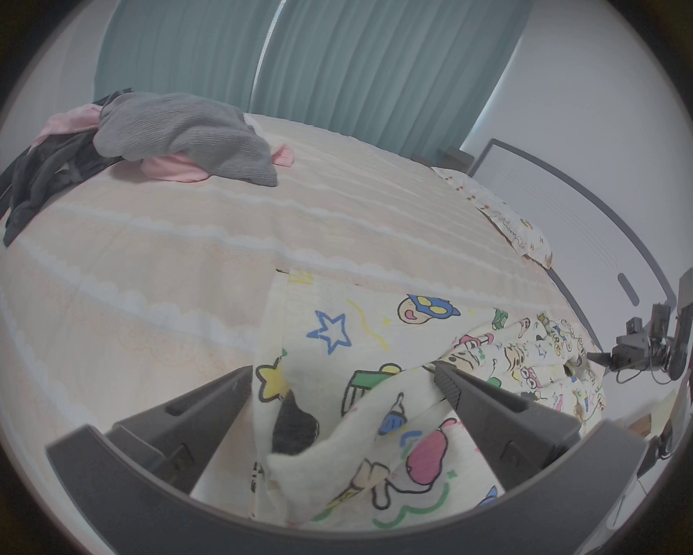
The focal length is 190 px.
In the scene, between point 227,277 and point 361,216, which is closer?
point 227,277

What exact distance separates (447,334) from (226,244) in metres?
0.185

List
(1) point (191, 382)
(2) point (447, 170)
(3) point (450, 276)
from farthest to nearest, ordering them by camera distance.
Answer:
(2) point (447, 170) → (3) point (450, 276) → (1) point (191, 382)

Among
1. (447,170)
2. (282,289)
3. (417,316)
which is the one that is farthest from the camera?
(447,170)

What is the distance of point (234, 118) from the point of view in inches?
7.64

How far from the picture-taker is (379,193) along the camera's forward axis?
0.324 m

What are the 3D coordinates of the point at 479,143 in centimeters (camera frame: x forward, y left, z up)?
(105.3, -103.4, 103.1)

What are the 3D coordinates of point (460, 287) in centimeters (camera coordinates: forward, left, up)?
(20.4, -13.9, -1.2)

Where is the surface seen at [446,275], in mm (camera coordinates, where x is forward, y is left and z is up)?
(210, -123, 2)

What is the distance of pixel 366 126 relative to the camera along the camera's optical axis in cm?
112.2

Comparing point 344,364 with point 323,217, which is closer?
point 344,364

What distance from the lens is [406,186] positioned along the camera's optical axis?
445mm

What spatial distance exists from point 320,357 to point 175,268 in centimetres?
11.7

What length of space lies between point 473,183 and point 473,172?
1.756 ft

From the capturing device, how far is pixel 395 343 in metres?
0.109

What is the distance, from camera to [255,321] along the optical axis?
0.334ft

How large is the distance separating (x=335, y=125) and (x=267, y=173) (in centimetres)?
128.5

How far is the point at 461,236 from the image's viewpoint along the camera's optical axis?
335mm

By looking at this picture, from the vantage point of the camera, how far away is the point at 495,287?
0.807 ft

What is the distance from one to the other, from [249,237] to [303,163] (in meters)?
0.248

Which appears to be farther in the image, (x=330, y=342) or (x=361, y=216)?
(x=361, y=216)

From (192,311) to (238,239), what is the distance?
7.2 cm

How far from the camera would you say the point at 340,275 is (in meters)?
0.151
